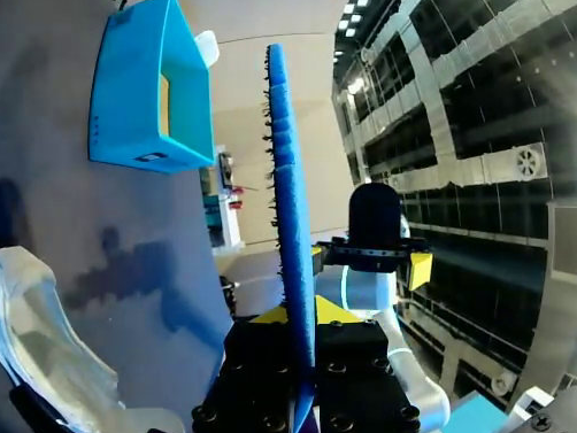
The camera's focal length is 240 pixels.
Comparing how far the surface at (127, 95) and the surface at (490, 128) are from the camera, the farther is the surface at (490, 128).
The distance from the camera to the surface at (378, 153) is 19.6 feet.
The z-distance from the camera to the surface at (182, 372) is 1.4 feet.
Of the surface at (172, 33) and the surface at (360, 138), the one in front from the camera's view is the surface at (172, 33).
The z-distance from the camera to the surface at (261, 45) is 6.4 feet.
distance from the surface at (127, 95) to the surface at (172, 33) is roughly 0.8 feet
